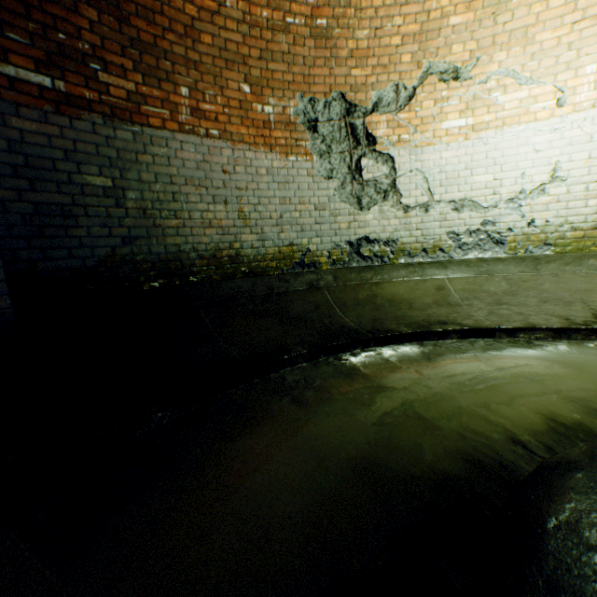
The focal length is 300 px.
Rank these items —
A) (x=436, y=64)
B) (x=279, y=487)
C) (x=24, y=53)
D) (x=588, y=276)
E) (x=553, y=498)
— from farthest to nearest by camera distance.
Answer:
(x=436, y=64) > (x=588, y=276) > (x=24, y=53) > (x=279, y=487) > (x=553, y=498)

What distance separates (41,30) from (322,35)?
2873 millimetres

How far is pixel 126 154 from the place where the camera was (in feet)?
9.64

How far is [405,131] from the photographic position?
160 inches

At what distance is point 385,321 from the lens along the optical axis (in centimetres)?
334

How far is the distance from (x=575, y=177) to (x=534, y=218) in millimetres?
582

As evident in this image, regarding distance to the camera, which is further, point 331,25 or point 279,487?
point 331,25

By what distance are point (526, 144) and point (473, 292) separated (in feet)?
6.50

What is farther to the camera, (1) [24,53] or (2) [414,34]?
(2) [414,34]

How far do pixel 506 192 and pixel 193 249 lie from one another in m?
4.06

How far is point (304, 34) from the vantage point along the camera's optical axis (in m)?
3.61

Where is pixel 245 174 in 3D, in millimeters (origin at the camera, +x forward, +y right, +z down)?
(3750, -662, -1553)

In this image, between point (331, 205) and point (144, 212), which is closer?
point (144, 212)

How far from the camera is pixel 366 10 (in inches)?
141

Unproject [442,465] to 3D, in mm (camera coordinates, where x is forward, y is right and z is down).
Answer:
(1310, 632, 735)

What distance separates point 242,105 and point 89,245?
94.2 inches

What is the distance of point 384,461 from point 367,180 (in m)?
3.77

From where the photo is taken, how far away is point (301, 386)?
86.4 inches

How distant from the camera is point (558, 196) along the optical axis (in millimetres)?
3740

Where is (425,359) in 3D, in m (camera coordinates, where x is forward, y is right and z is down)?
(2.53, 1.08, 0.52)

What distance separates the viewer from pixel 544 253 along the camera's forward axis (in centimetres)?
390

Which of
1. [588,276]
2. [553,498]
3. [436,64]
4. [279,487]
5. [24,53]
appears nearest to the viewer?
[553,498]

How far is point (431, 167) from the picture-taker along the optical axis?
162 inches
